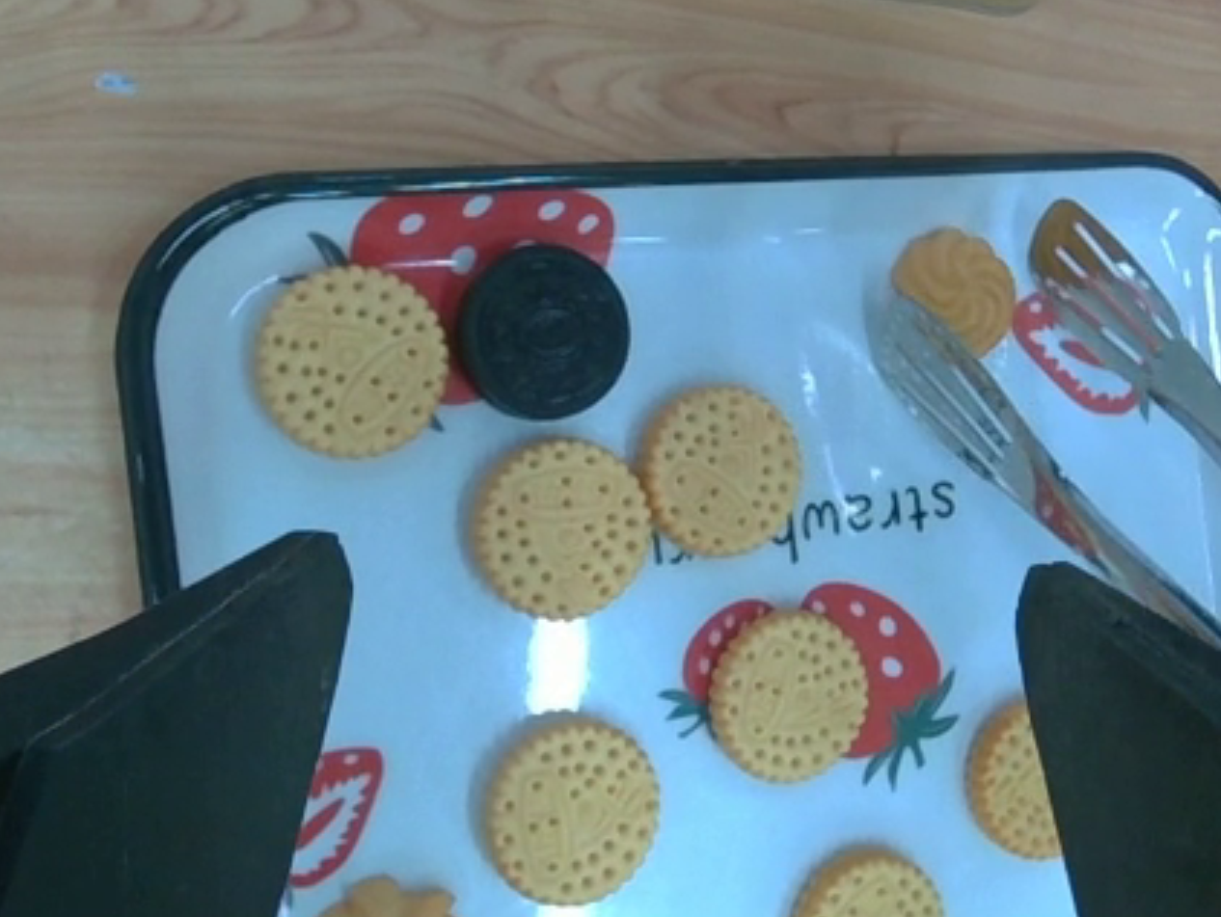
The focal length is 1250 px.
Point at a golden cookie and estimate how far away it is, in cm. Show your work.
Position in the image: (348, 354)
Opposite edges: (256, 361), (447, 361)
Size in pixels = 447 − 256 = 191 px
Actual size ≈ 4.6 cm
Distance from the camera = focal length × actual size / size in pixels = 1250 × 4.6 / 191 = 30.1 cm
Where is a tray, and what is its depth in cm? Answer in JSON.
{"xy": [747, 247], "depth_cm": 36.3}
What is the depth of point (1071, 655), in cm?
12.8
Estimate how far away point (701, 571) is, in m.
0.355
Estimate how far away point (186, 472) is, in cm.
29.7
